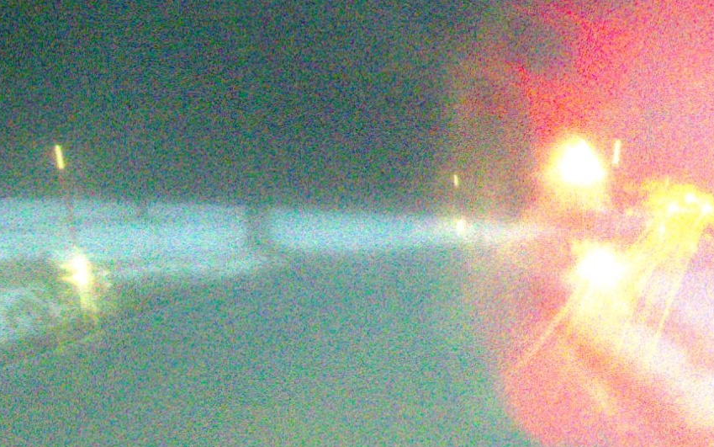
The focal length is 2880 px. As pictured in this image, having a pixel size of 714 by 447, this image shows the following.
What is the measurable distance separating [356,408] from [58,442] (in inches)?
109

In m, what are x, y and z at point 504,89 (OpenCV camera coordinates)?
(2.89, -2.61, 56.55)

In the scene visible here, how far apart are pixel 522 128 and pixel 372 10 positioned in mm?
21148

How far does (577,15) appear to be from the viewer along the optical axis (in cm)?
5663

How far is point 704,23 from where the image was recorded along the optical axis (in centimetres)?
5634

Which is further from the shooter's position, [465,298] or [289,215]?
[289,215]

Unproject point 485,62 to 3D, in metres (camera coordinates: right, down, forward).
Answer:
(2.54, -3.15, 56.73)

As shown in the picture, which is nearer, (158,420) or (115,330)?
(158,420)

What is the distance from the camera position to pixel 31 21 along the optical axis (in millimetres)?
45306

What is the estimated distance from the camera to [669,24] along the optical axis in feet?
185

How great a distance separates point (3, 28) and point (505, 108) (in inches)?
612

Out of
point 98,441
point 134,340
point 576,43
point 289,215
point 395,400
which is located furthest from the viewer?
point 289,215

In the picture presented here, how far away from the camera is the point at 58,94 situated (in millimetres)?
37851

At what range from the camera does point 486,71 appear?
56656 millimetres

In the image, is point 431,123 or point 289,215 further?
point 289,215

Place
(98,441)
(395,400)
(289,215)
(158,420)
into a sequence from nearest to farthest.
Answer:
(98,441)
(158,420)
(395,400)
(289,215)

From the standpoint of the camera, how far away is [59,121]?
3783 centimetres

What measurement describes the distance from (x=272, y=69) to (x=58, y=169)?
129 feet

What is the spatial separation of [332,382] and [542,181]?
34438 millimetres

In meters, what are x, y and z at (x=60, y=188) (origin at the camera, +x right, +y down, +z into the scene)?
(-3.88, -0.46, 37.87)

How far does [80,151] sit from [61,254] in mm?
7837

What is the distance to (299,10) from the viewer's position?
7695cm

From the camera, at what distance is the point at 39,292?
125 ft
